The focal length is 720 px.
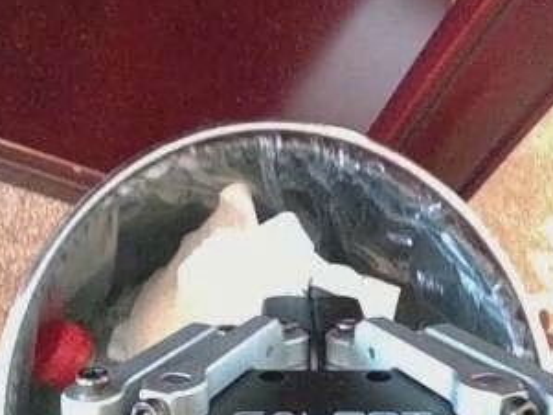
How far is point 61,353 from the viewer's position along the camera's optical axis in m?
0.368

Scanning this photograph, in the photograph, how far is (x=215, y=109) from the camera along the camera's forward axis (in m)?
0.536

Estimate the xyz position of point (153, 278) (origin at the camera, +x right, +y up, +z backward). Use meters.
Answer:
(-0.066, -0.037, -0.389)

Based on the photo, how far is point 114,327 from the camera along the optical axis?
39.3cm

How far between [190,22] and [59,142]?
14.2 cm

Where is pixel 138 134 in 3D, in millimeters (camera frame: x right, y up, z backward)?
(-98, 53, -511)

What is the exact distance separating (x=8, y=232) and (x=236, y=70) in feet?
0.686

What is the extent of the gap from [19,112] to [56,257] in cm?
25.1

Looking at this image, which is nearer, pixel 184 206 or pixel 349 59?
pixel 184 206

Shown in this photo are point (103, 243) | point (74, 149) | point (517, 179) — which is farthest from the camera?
point (517, 179)

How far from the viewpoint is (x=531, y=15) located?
33.2 cm

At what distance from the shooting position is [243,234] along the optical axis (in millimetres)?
348

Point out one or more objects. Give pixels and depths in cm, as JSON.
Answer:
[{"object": "trash bin", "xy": [430, 202], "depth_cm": 33.3}]

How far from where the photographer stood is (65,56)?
1.679ft

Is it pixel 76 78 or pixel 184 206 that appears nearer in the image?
pixel 184 206

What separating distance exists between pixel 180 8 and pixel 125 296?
0.846 ft

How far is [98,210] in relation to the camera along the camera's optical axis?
0.288 m

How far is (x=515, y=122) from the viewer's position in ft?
1.297
